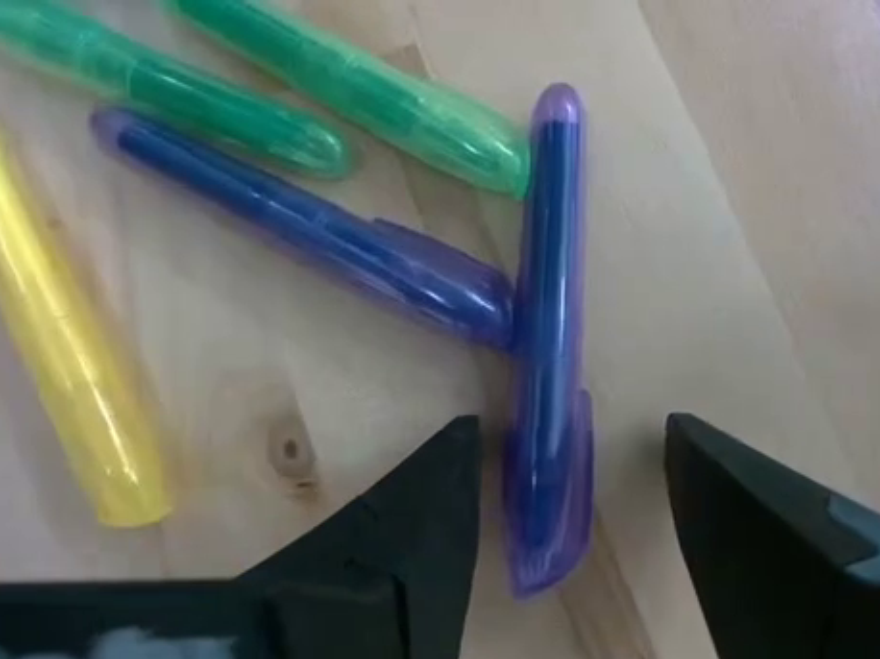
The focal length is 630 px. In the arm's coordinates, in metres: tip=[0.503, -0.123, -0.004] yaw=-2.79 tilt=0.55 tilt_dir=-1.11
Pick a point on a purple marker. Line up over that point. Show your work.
Purple marker: at (548, 473)
Where the gripper would land: (584, 446)
Error right in the picture ≈ -0.006 m
Error up in the picture ≈ -0.005 m
Picture right, in the arm's axes = (cos(yaw), sin(yaw)) = (cos(-2.79), sin(-2.79)) = (-0.939, -0.344)
Picture up, in the arm's axes = (-sin(yaw), cos(yaw)) = (0.344, -0.939)
Move = error right × picture right + error up × picture up = -0.006 × (-0.939, -0.344) + (-0.005) × (0.344, -0.939) = (0.004, 0.007) m
New position = tip + move = (0.503, -0.123) + (0.004, 0.007) = (0.507, -0.116) m
Distance to move = √(0.004² + 0.007²) = 0.008 m
Lined up before the move (within 0.02 m)? 0.008 < 0.02, so yes
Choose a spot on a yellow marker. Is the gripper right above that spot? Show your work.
Yellow marker: at (81, 371)
Where the gripper would land: (584, 446)
Error right in the picture ≈ -0.086 m
Error up in the picture ≈ 0.011 m
Picture right, in the arm's axes = (cos(yaw), sin(yaw)) = (cos(-2.79), sin(-2.79)) = (-0.939, -0.344)
Picture up, in the arm's axes = (-sin(yaw), cos(yaw)) = (0.344, -0.939)
Move = error right × picture right + error up × picture up = -0.086 × (-0.939, -0.344) + 0.011 × (0.344, -0.939) = (0.085, 0.019) m
New position = tip + move = (0.503, -0.123) + (0.085, 0.019) = (0.588, -0.104) m
Distance to move = √(0.085² + 0.019²) = 0.087 m
Lined up (within 0.02 m)? 0.087 ≥ 0.02, so no
